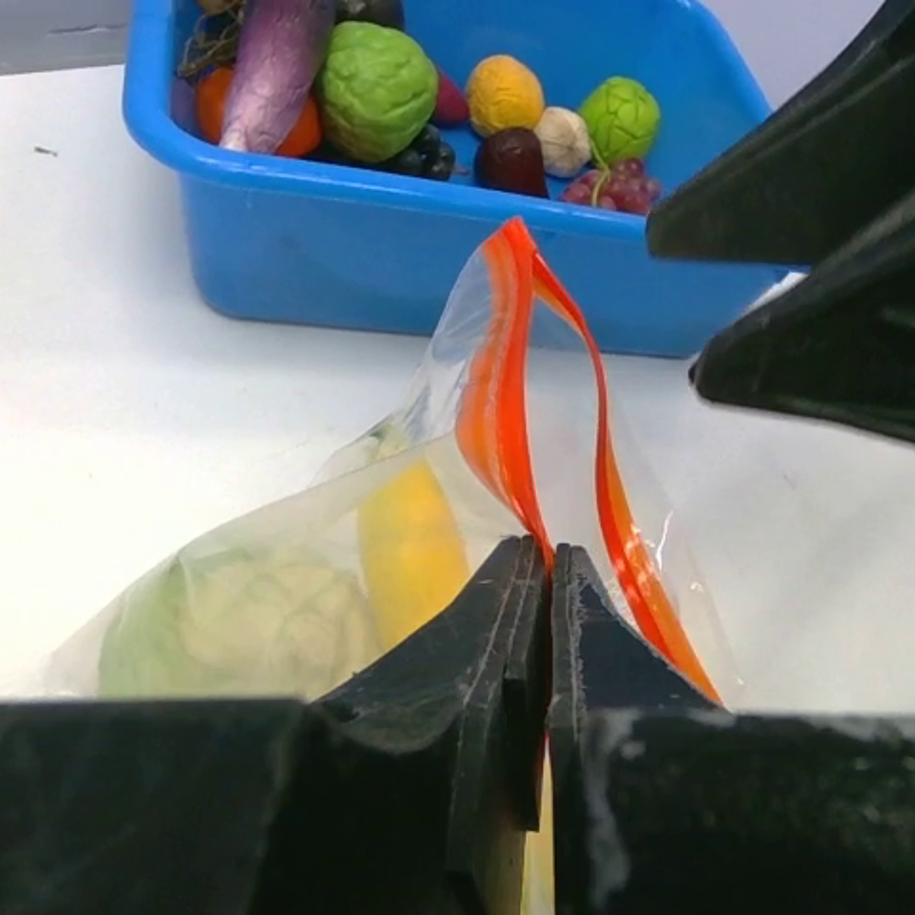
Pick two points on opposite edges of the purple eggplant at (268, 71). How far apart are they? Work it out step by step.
Actual size ≈ 3.8 cm
Endpoints: (235, 65), (313, 81)
Apparent size = √((313 - 235)² + (81 - 65)²) = 80 px
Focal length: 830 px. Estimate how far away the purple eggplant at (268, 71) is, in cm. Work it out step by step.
Depth = focal length × actual size / apparent size = 830 × 3.8 / 80 = 39.4 cm
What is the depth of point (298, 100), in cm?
42.0
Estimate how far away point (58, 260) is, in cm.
43.5
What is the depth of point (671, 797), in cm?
3.2
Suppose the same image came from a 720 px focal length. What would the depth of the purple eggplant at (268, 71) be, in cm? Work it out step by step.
Depth = focal length × actual size / apparent size = 720 × 3.8 / 80 = 34.2 cm
